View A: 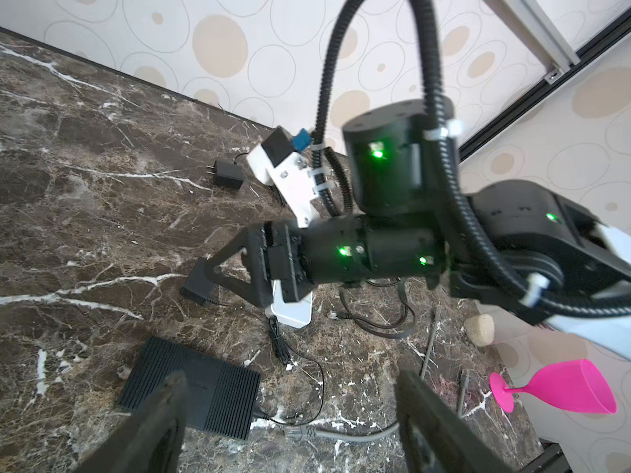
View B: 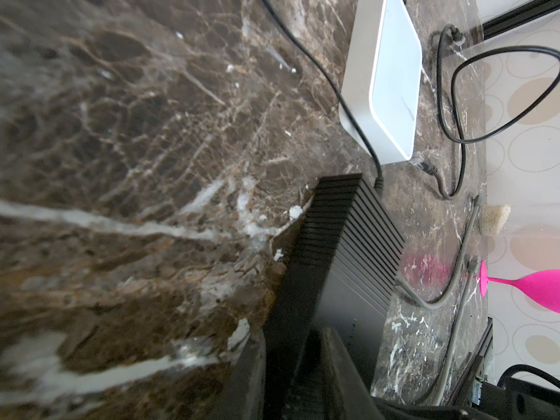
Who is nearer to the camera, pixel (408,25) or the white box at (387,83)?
the white box at (387,83)

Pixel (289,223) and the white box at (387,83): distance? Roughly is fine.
approximately 11 centimetres

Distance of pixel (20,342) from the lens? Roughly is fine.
approximately 6 centimetres

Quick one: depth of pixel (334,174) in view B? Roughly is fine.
approximately 15 centimetres

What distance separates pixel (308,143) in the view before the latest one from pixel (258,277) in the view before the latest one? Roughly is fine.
approximately 12 centimetres

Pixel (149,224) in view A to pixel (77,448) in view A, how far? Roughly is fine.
approximately 24 centimetres

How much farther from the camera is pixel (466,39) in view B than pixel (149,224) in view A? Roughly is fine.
8 centimetres

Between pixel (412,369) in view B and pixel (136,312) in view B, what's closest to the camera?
pixel (136,312) in view B

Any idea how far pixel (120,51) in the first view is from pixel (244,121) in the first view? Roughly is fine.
approximately 25 centimetres

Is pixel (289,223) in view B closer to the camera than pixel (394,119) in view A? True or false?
true

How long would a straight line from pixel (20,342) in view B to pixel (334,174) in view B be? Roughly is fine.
approximately 14 centimetres

